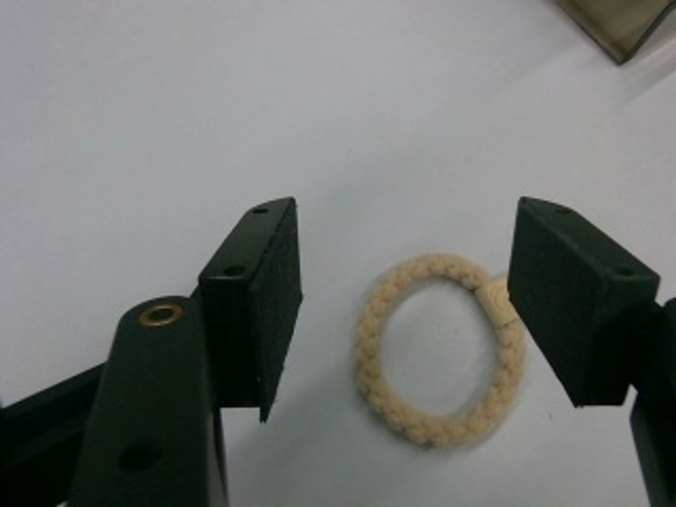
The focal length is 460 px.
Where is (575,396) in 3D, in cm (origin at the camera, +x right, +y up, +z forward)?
(4.4, -2.6, 8.0)

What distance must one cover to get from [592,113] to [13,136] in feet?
0.77

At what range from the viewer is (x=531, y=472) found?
133 mm

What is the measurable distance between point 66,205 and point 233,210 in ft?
0.20

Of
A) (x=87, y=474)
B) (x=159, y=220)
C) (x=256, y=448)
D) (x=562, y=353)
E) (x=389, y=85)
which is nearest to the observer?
(x=87, y=474)

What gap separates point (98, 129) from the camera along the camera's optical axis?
0.19 meters

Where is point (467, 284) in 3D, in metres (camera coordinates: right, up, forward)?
(0.044, -0.010, 0.151)

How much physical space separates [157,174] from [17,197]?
5.1 cm

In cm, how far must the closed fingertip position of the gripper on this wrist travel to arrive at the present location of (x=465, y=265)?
4.8

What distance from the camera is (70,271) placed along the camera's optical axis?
0.544 feet

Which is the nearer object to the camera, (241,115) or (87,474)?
(87,474)

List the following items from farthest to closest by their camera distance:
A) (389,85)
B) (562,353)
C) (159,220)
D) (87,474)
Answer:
(389,85), (159,220), (562,353), (87,474)

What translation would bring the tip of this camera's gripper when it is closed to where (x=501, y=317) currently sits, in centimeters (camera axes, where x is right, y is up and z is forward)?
(3.4, -1.9, 3.3)

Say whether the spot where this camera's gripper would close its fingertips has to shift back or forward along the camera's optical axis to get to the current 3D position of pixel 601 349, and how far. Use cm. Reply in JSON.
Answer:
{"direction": "back", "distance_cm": 3.5}

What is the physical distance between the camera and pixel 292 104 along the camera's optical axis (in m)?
0.19

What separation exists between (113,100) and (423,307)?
15.1 centimetres

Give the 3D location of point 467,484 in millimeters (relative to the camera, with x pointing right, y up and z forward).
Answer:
(39, -68, 132)

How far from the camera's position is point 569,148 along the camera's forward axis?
177 millimetres

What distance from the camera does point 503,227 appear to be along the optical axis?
0.17m

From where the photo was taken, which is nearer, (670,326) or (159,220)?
(670,326)

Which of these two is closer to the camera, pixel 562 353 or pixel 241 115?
pixel 562 353

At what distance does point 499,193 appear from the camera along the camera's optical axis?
170 millimetres

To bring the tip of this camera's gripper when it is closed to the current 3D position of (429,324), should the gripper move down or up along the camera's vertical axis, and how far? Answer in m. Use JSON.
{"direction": "down", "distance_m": 0.022}

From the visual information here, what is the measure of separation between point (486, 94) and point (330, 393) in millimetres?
136

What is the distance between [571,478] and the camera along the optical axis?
131 mm

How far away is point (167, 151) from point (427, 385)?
0.13 meters

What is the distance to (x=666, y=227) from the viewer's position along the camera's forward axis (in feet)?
0.53
